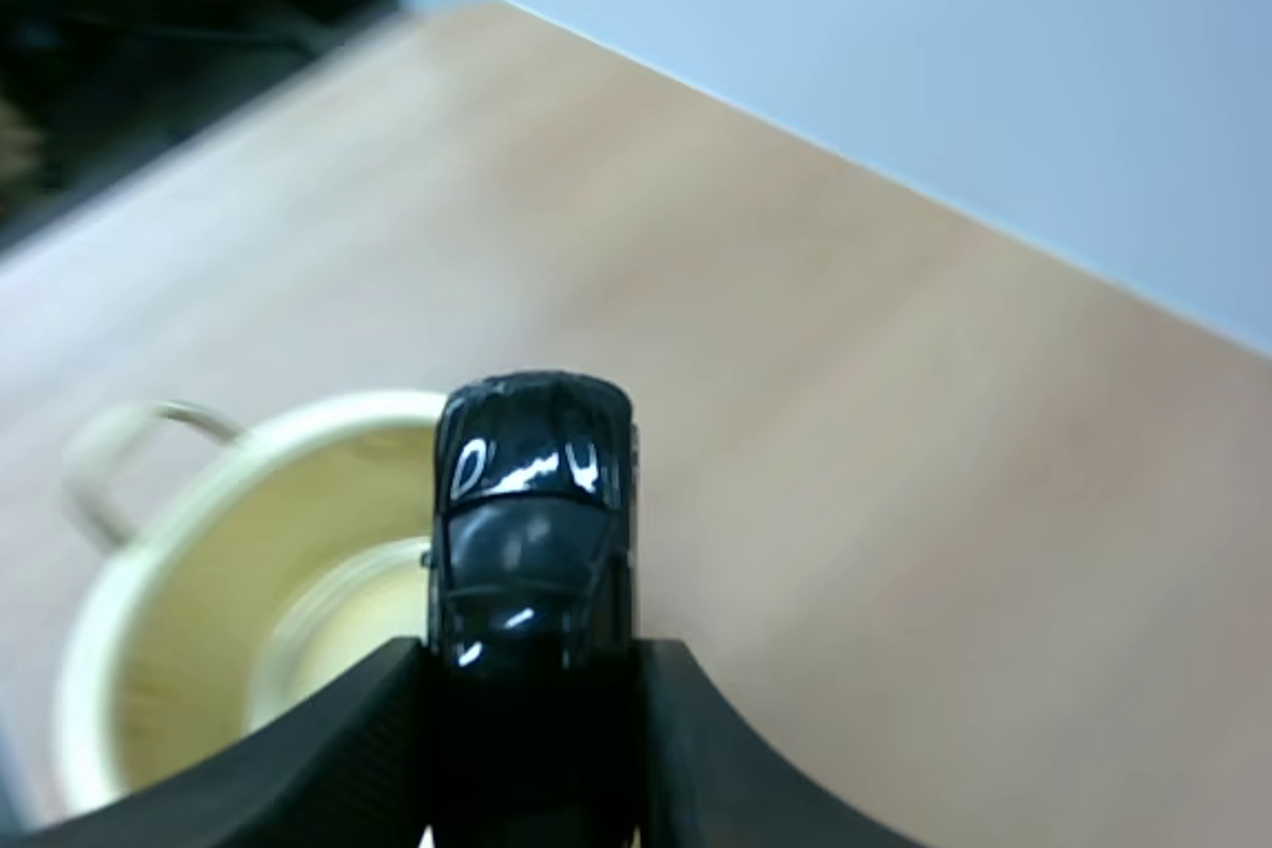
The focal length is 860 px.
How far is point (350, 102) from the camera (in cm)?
53.9
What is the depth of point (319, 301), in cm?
43.8
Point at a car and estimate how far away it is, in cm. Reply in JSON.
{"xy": [533, 544], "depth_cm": 11.5}
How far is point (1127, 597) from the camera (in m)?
0.286
